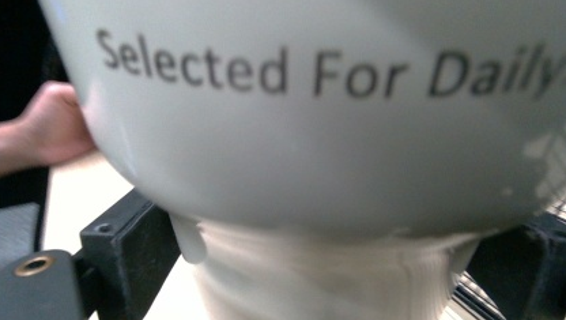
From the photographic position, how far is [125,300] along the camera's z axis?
64 mm

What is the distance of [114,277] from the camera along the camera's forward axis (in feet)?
0.204

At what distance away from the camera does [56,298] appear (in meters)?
0.051

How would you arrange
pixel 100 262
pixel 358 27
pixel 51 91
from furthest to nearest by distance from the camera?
pixel 51 91 > pixel 100 262 > pixel 358 27

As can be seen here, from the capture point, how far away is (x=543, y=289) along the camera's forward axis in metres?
0.061

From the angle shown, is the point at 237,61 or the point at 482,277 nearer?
the point at 237,61

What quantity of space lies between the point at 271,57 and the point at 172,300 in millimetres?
198

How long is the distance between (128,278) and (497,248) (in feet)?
0.283

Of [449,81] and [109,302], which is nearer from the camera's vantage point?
[449,81]

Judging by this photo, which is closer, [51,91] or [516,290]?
[516,290]

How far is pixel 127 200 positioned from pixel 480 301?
19.2cm

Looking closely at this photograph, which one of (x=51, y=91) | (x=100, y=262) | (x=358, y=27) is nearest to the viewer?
(x=358, y=27)

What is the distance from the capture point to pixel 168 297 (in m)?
0.191

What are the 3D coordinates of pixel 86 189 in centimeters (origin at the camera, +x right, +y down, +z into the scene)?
(-20.4, 3.1, 30.6)

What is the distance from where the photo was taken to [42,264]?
6.0 centimetres

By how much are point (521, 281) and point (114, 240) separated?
0.290 ft

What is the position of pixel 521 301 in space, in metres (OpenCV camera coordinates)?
(0.054, 0.032, 0.066)

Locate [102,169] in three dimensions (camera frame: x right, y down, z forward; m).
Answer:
(-0.208, 0.011, 0.340)

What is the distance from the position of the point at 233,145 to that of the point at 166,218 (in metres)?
0.047

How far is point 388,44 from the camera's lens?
0.113ft

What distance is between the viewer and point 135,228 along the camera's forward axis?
65 mm

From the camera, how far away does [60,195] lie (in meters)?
0.299
